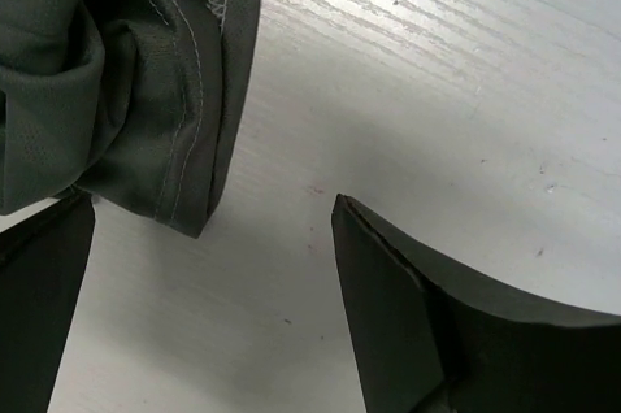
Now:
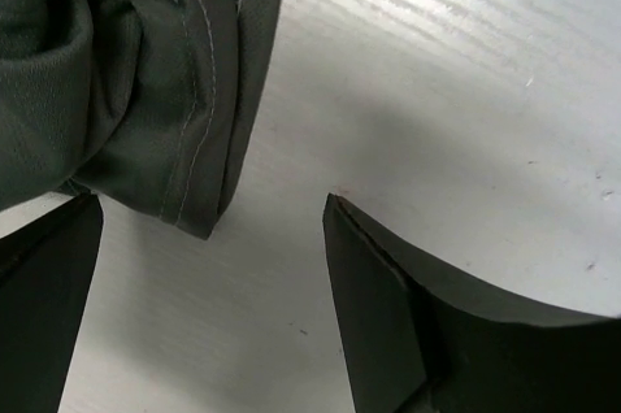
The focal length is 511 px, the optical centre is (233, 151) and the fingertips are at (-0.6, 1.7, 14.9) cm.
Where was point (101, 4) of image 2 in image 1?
[102, 28]
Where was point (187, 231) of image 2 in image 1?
[179, 231]
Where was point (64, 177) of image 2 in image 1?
[70, 181]
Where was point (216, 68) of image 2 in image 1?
[202, 82]
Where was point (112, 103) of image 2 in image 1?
[112, 114]
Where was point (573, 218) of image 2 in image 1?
[522, 210]
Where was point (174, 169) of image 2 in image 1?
[167, 174]
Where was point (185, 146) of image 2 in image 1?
[176, 152]
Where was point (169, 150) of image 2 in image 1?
[162, 156]
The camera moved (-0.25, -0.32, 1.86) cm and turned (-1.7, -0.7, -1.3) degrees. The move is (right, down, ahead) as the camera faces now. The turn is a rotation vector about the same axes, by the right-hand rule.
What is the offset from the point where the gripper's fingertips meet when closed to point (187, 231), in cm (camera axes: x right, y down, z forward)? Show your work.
Match in image 1: (179, 231)
Lens distortion: small
Corrected for the turn = (179, 231) rotated by (1.7, 0.7, 1.3) degrees = (184, 214)
Shift in y = 214 - 231 = -17 px
Pixels from centre = 214 - 151 = 63 px
Depth = (focal length · move down - pixels from centre · move ahead) / shift = (511 · (-0.32) - 63 · 1.86) / (-17) = (-163.52 - 117.18) / (-17) = -280.7 / (-17) = 16.5 cm
Right of the camera = (x - centre x) · depth / focal length = (187 - 233) · 16.5 / 511 = -1.5 cm
Down from the camera = (y - centre y) · depth / focal length = (231 - 151) · 16.5 / 511 = 2.6 cm
Offset = (right, down, depth) - fingertips = (-1.5, 2.6, 16.5) - (-0.6, 1.7, 14.9) = (-0.9, 0.9, 1.6) cm
Between the fingers? maybe
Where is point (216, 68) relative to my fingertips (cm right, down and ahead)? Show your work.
Match in image 1: (202, 82)
Lens distortion: small
Corrected for the turn = (202, 82) rotated by (1.7, 0.7, 1.3) degrees = (210, 66)
Shift in x = 210 - 216 = -6 px, too small to triangulate
Estimated depth ≈ 14.3 cm
Right of the camera = (x - centre x) · depth / focal length = (216 - 233) · 14.3 / 511 = -0.5 cm
Down from the camera = (y - centre y) · depth / focal length = (68 - 151) · 14.3 / 511 = -2.3 cm
Offset = (right, down, depth) - fingertips = (-0.5, -2.3, 14.3) - (-0.6, 1.7, 14.9) = (0.1, -4.0, -0.6) cm
Between the fingers? no
